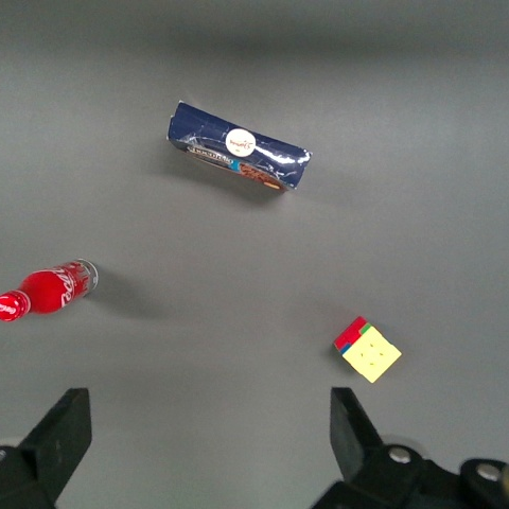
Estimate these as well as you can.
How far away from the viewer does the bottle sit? approx. 454 mm
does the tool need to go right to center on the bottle no
